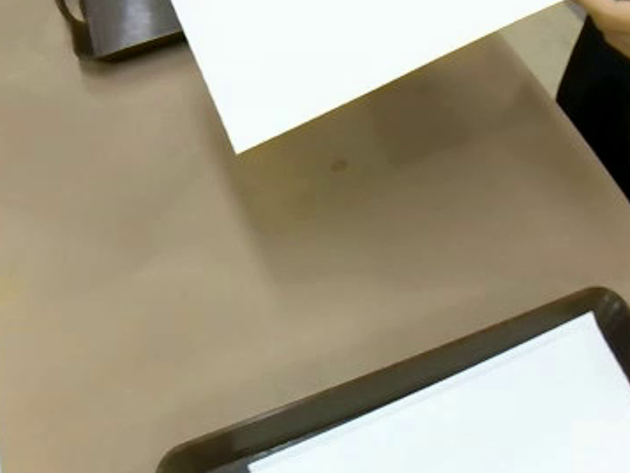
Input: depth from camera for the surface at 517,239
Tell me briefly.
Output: Relative to the camera, the surface at 517,239 sits at a depth of 53.9 centimetres.
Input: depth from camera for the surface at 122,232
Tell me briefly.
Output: Relative to the camera, the surface at 122,232 sits at a depth of 55.5 centimetres.
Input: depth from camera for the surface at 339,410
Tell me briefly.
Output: Relative to the camera, the surface at 339,410 sits at a depth of 44.6 centimetres.
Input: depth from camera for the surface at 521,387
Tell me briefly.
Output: Relative to the camera, the surface at 521,387 sits at a depth of 46.0 centimetres.
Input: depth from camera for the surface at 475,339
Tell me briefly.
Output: Relative to the camera, the surface at 475,339 sits at a depth of 46.3 centimetres.
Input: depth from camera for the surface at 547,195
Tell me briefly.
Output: Relative to the camera, the surface at 547,195 sits at a depth of 56.4 centimetres.
